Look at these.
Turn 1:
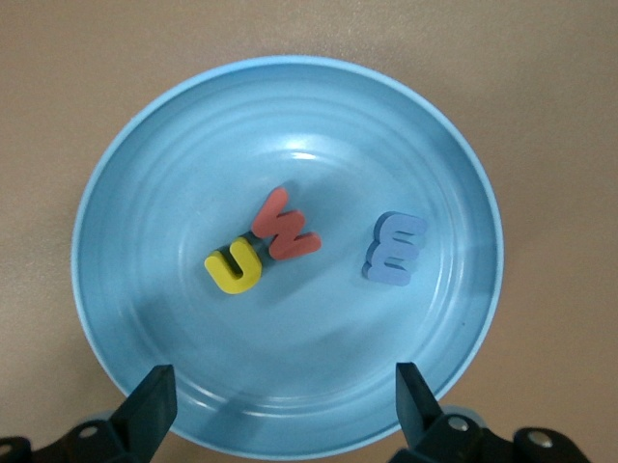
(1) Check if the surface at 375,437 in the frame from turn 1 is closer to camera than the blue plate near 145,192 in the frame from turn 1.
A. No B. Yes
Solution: A
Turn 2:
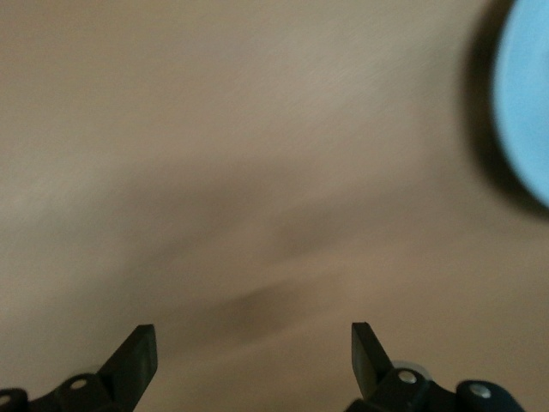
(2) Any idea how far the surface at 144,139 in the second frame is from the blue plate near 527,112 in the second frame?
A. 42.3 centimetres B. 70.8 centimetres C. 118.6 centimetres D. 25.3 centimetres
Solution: D
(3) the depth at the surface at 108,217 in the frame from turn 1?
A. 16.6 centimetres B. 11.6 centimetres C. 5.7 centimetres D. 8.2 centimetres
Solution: A
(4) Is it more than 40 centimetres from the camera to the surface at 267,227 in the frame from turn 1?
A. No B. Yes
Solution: A
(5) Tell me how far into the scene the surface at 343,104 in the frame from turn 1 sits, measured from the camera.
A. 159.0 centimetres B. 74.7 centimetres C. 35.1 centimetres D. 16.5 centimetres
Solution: D
